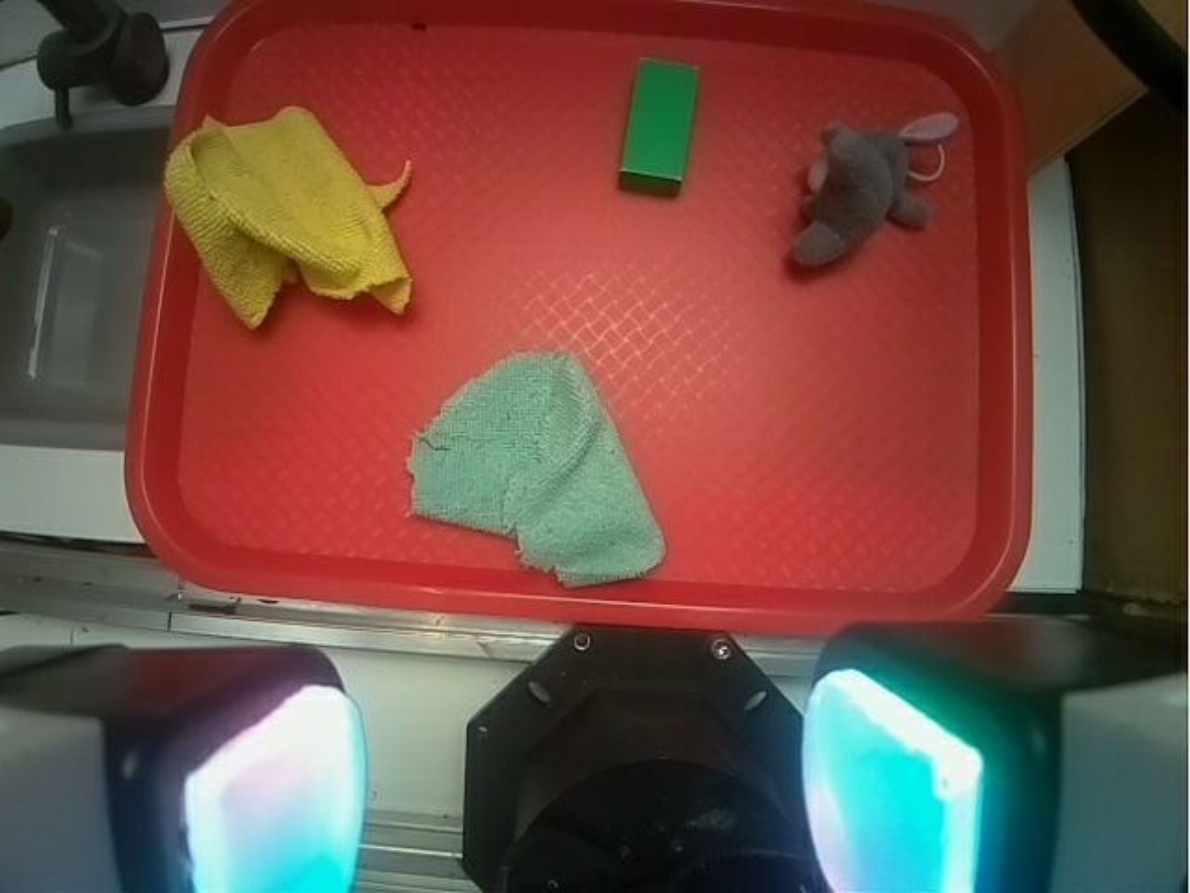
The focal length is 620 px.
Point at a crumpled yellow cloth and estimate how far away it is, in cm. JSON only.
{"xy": [281, 213], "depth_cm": 27.3}
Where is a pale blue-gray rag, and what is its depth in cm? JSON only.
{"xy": [540, 466], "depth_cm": 28.0}
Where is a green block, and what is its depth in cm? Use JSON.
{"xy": [661, 125], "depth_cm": 28.7}
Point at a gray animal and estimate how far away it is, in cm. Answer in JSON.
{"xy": [856, 188], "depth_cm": 25.9}
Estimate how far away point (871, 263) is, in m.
0.292
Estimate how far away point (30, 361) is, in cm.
29.7
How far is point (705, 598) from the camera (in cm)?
27.6
